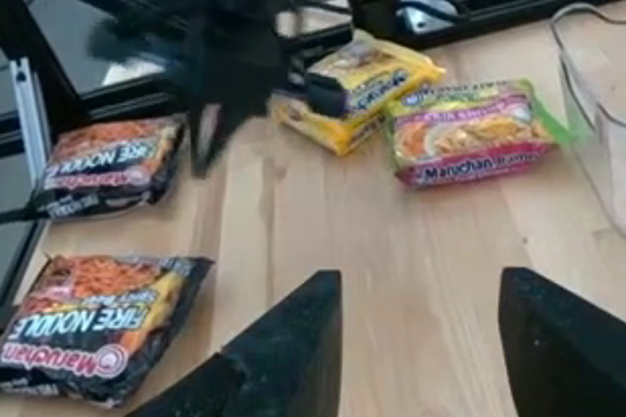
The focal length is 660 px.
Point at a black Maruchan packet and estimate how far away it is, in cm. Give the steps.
Pixel: (112, 167)
Opposite edges: (42, 174), (175, 162)
Size in pixels = √((175 − 42)² + (174 − 162)²) = 134 px
Physical size ≈ 12.7 cm
Depth = focal length × physical size ÷ size in pixels = 660 × 12.7 ÷ 134 = 62.6 cm
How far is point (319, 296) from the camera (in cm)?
9.2
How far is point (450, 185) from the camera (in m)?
0.529
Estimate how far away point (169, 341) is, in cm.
45.8
